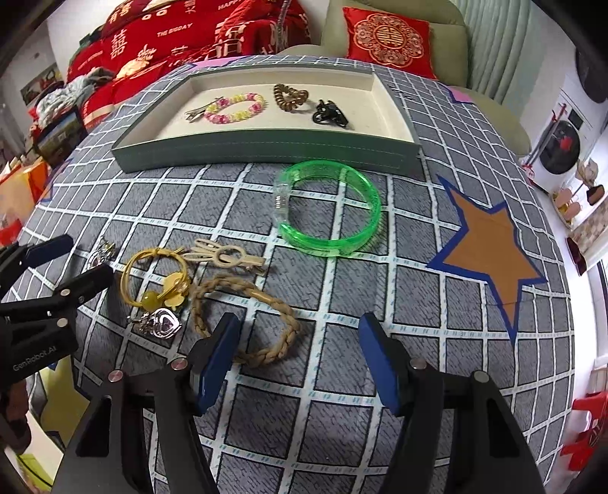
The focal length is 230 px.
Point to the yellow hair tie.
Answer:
(160,277)

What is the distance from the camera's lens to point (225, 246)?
14.1cm

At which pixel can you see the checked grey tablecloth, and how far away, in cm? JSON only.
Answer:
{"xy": [342, 399], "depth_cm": 10.3}

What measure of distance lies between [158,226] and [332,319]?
141mm

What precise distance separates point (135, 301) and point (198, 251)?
5.7 cm

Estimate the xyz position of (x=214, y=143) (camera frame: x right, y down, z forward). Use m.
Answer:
(-0.066, -0.093, 0.162)

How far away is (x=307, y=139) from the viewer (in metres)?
0.157

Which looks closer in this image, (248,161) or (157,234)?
(157,234)

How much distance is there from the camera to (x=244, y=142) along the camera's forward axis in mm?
162

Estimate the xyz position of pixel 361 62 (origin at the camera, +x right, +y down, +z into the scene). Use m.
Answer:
(0.143, -0.437, 0.367)

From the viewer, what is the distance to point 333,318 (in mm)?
124

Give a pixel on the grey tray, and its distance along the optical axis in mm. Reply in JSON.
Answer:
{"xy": [266, 150], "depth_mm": 169}

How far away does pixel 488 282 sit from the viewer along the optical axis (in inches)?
5.22

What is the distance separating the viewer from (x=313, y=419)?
9.9 centimetres

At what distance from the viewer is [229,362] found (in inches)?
3.49

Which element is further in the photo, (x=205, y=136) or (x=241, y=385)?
(x=205, y=136)

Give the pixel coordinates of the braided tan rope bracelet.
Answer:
(247, 323)

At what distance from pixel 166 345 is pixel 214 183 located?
0.125 meters

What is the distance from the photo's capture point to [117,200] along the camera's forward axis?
0.558 feet

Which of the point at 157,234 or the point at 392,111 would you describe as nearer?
the point at 157,234

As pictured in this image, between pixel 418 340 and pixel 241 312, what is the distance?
10.3 centimetres
